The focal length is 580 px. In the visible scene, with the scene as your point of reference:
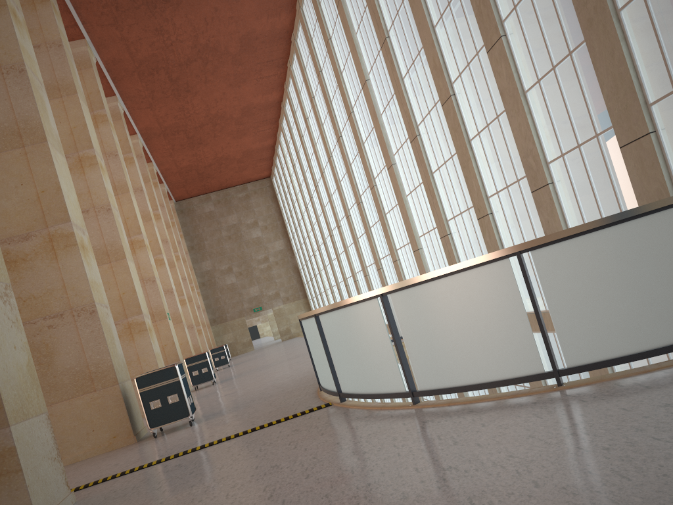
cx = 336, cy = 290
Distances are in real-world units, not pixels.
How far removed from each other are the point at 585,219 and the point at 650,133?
2.85 m

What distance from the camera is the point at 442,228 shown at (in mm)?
19782

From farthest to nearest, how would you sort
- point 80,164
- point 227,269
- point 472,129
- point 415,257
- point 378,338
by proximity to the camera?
point 227,269
point 415,257
point 80,164
point 472,129
point 378,338

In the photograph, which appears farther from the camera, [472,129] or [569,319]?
[472,129]

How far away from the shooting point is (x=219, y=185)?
60133mm

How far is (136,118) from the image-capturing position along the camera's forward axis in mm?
37965

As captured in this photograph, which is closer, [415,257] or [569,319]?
[569,319]

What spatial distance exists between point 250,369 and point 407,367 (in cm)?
2175

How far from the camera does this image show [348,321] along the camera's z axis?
9.36m

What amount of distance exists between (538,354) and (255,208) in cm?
5740

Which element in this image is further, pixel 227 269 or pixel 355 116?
pixel 227 269

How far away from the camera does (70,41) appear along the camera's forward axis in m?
27.4

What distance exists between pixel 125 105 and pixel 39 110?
75.4ft

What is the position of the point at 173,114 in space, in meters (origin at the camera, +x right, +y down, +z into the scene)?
(-10.94, -11.83, 39.12)

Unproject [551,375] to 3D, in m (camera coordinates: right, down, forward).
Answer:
(2.55, 1.00, 6.91)

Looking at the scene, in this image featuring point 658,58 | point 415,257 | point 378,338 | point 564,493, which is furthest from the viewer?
point 415,257

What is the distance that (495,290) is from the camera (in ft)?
23.5

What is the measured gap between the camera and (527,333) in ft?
23.0

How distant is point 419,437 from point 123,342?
16.3m

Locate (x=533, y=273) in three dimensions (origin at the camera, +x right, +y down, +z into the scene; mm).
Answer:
(5105, -452, 15083)

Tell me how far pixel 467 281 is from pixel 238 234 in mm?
56236

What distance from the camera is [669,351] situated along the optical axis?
6.40 meters

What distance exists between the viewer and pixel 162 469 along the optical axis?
9520 mm
